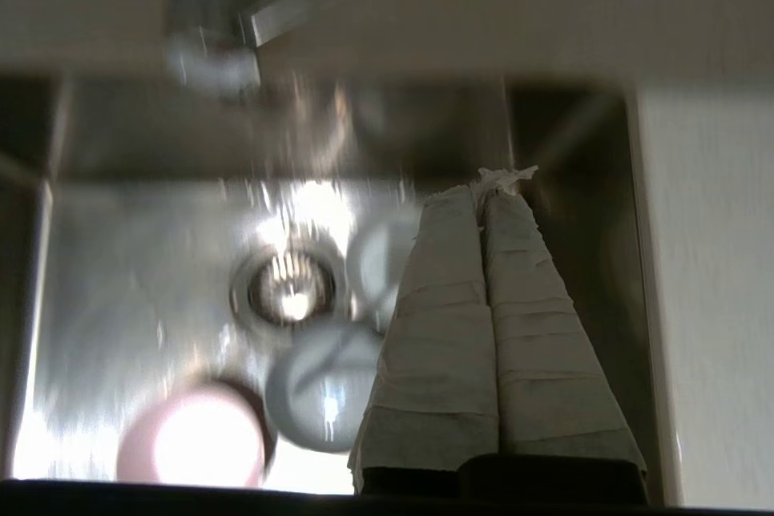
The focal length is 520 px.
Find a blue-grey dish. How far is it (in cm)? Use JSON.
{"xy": [320, 387], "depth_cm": 48.3}
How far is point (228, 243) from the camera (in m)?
0.50
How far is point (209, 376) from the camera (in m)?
0.48
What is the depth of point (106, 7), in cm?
30.4
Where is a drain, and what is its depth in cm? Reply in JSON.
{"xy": [287, 291], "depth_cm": 50.1}
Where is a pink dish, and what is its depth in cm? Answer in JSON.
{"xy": [191, 441], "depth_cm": 46.5}
